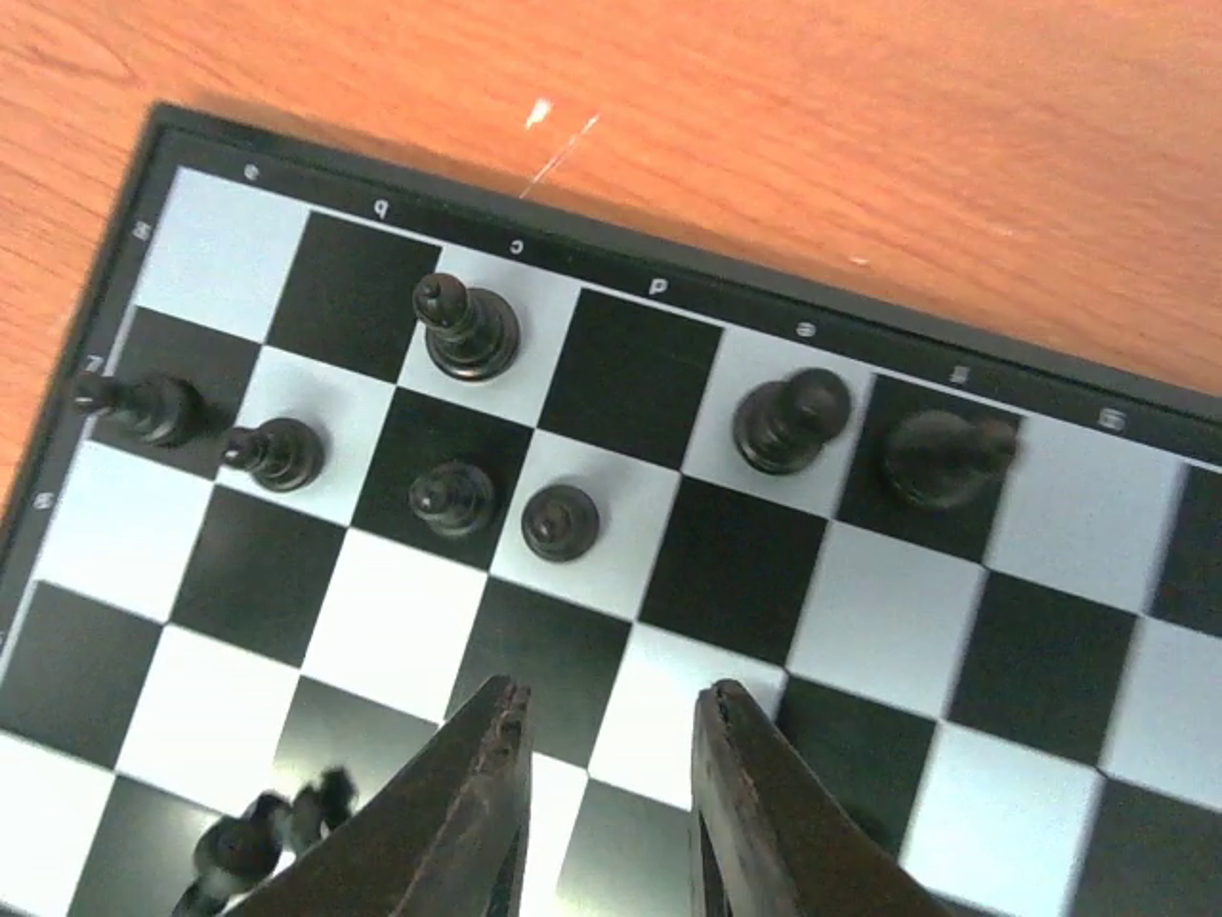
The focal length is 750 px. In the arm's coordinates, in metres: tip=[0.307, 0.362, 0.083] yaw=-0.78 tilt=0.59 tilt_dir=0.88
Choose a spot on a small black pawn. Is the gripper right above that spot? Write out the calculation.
Small black pawn: pixel (281, 453)
Spot straight below the gripper: (641, 645)
Gap right in the image ≈ -0.071 m
Gap up in the image ≈ 0.039 m
Image right, in the arm's axes = (cos(yaw), sin(yaw)) = (cos(-0.78), sin(-0.78)) = (0.711, -0.703)
Image up, in the arm's axes = (-sin(yaw), cos(yaw)) = (0.703, 0.711)
Move = gap right · image right + gap up · image up = -0.071 · (0.711, -0.703) + 0.039 · (0.703, 0.711) = (-0.023, 0.078) m
Target = tip + move = (0.307, 0.362) + (-0.023, 0.078) = (0.284, 0.440) m
Distance to move = √((-0.023)² + 0.078²) = 0.081 m
Lined up (within 0.02 m)? 0.081 ≥ 0.02, so no
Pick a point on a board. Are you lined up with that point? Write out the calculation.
Board: pixel (990, 673)
Spot straight below the gripper: (641, 645)
Gap right in the image ≈ 0.069 m
Gap up in the image ≈ -0.005 m
Image right, in the arm's axes = (cos(yaw), sin(yaw)) = (cos(-0.78), sin(-0.78)) = (0.711, -0.703)
Image up, in the arm's axes = (-sin(yaw), cos(yaw)) = (0.703, 0.711)
Move = gap right · image right + gap up · image up = 0.069 · (0.711, -0.703) + (-0.005) · (0.703, 0.711) = (0.046, -0.052) m
Target = tip + move = (0.307, 0.362) + (0.046, -0.052) = (0.353, 0.310) m
Distance to move = √(0.046² + (-0.052)²) = 0.069 m
Lined up (within 0.02 m)? 0.069 ≥ 0.02, so no
